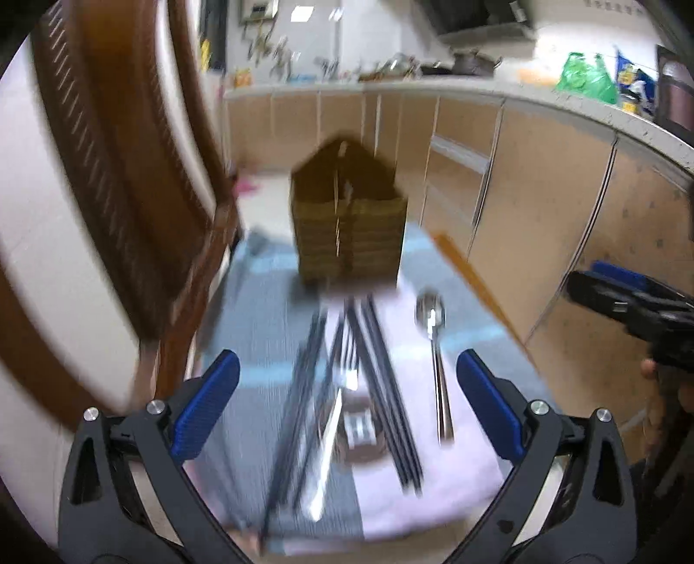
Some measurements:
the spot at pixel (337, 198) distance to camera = 353 millimetres.
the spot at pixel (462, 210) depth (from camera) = 912 millimetres.
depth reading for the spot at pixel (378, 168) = 335 millimetres.
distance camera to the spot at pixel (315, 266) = 355 millimetres.
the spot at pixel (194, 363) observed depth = 237 millimetres.
